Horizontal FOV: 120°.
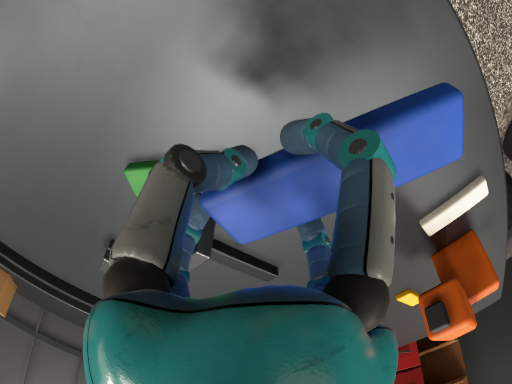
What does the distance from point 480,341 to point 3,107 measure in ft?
16.63

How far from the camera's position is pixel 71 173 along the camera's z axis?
0.893 ft

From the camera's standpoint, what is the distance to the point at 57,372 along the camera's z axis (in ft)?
4.15

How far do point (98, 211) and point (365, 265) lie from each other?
38.5cm

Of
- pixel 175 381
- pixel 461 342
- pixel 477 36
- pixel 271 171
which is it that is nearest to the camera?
pixel 175 381

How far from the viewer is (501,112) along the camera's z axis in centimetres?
95.4

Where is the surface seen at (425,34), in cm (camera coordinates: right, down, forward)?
(15.6, -14.5, 15.4)

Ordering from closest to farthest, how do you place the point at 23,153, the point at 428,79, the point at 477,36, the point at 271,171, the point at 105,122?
the point at 271,171, the point at 428,79, the point at 105,122, the point at 23,153, the point at 477,36

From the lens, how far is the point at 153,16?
156 mm

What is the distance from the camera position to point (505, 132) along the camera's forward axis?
1.04 m

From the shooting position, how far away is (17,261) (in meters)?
0.47

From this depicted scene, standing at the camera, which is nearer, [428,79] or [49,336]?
[428,79]

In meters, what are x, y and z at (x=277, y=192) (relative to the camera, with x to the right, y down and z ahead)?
(0.011, 0.000, 0.120)

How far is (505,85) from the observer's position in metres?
0.83

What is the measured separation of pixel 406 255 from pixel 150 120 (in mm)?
474

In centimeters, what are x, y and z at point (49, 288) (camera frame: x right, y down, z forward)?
(-101.9, 47.6, 83.8)

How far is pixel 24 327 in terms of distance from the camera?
4.159 feet

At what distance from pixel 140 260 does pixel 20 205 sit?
20.54 inches

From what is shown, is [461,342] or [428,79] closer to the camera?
[428,79]

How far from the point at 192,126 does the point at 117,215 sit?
0.20 meters

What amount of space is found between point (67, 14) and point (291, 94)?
23.6 centimetres

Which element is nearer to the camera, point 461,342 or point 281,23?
point 281,23

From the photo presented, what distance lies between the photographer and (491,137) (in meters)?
0.22
